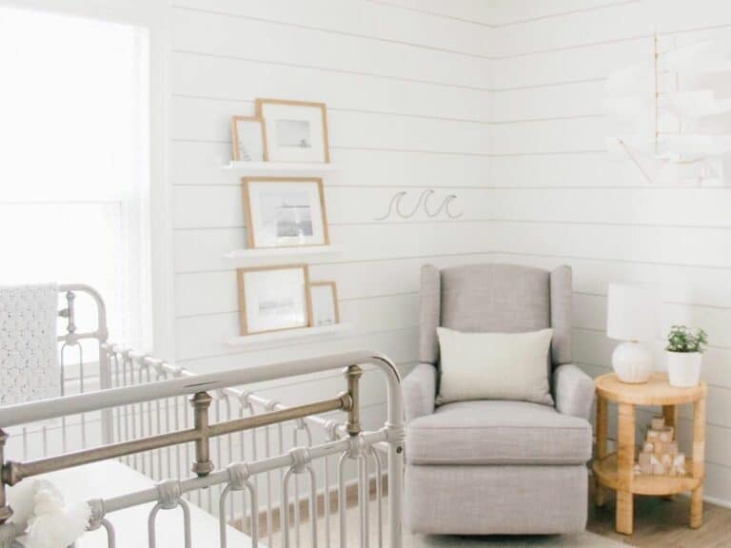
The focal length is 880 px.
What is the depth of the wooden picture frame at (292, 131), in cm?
346.1
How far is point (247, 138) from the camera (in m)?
3.30
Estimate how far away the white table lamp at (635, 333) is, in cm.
342.0
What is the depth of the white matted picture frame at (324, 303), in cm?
364.1
